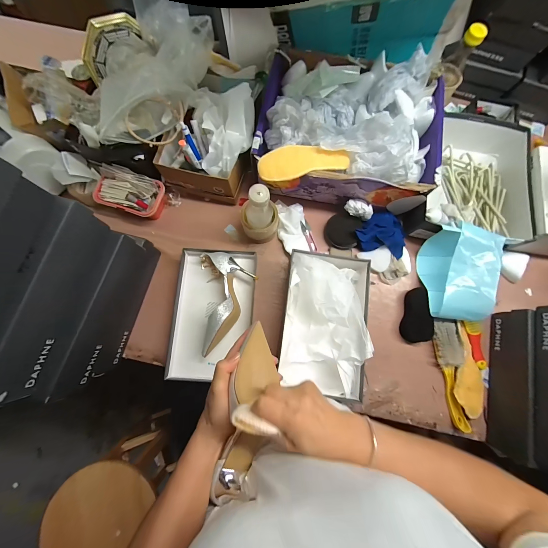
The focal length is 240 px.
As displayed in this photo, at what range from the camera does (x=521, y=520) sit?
0.24 meters

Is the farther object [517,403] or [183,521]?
[517,403]

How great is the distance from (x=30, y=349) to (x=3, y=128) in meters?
0.55

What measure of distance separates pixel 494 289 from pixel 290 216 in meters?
0.47

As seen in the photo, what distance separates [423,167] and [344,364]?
1.542ft

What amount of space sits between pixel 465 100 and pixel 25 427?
6.728 feet

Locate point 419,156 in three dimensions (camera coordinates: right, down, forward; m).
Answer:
(0.328, -0.265, 0.550)

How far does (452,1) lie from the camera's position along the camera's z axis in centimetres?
43.4

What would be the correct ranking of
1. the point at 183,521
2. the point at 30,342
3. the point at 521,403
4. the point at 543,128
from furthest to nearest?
the point at 543,128 → the point at 521,403 → the point at 30,342 → the point at 183,521

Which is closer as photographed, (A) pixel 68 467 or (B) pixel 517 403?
(B) pixel 517 403

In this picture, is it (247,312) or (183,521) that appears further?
(247,312)

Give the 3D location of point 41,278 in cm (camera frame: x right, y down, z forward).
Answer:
(-33.1, 0.6, 34.7)

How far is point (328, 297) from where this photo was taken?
49.9cm

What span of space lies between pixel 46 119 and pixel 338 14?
27.09 inches

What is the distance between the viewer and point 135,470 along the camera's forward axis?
62.4 cm

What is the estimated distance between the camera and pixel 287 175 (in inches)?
20.04

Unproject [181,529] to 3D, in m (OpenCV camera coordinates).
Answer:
(-0.109, 0.301, 0.286)

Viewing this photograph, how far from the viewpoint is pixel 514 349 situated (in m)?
0.52

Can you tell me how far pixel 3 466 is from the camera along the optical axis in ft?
3.57

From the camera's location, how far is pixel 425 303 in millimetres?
574

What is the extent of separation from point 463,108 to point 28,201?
3.368 ft

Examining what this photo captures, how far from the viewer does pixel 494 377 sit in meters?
0.55

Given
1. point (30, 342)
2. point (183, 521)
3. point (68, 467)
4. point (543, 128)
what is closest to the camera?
point (183, 521)
